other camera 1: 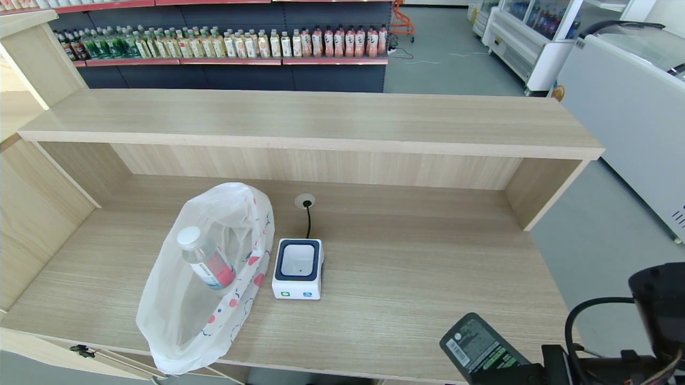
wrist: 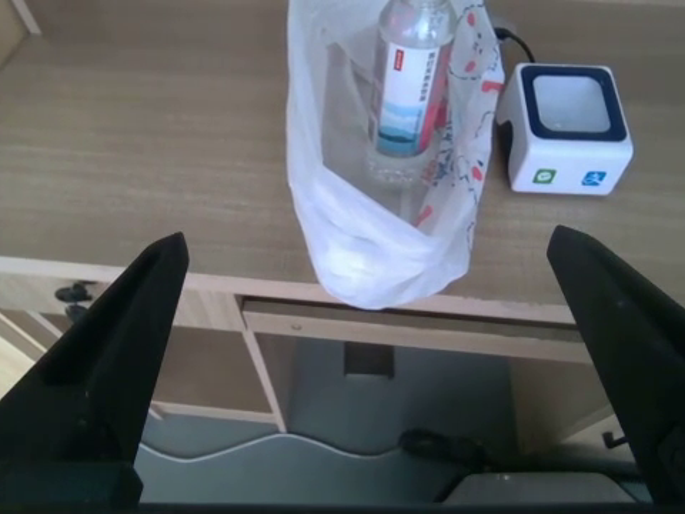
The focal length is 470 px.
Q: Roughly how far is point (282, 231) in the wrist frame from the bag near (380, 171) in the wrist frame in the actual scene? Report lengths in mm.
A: Roughly 101 mm
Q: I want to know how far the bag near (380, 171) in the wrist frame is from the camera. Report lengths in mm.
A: Roughly 422 mm
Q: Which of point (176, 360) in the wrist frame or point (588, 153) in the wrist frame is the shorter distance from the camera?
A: Point (588, 153) in the wrist frame
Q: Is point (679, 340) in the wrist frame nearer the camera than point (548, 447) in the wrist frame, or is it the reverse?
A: Point (679, 340) in the wrist frame
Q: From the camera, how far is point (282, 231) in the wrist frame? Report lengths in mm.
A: Roughly 408 mm
